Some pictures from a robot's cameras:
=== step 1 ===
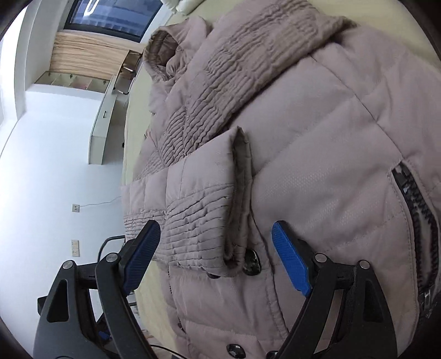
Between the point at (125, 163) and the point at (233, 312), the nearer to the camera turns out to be the point at (233, 312).
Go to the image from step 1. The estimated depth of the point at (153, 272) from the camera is 399 millimeters.
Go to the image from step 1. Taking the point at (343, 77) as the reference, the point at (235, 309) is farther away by 68 millimeters.
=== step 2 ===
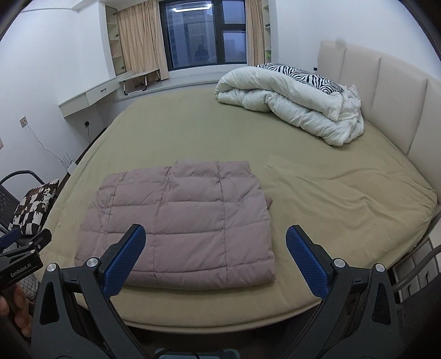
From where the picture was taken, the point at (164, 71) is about 2680 millimeters away.
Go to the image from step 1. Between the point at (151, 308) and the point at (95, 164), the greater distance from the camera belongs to the point at (95, 164).
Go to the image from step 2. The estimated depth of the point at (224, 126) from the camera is 1154 millimeters.
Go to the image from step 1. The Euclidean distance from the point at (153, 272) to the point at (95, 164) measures 1985 millimeters.
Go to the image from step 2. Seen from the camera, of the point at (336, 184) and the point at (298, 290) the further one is the point at (336, 184).
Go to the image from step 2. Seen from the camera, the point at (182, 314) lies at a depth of 364 millimeters.
